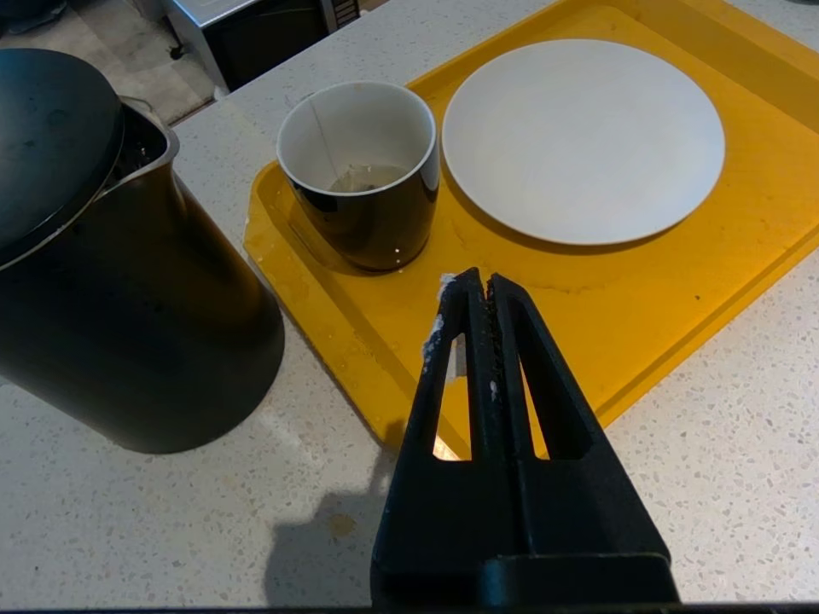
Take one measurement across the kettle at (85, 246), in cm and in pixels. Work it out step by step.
Physical size ≈ 17.2 cm
Endpoints: (85, 62), (85, 422)
Size in the image = 422 - 62 = 360 px
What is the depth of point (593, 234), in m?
0.37
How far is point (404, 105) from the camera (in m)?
0.33
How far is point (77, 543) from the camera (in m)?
0.30
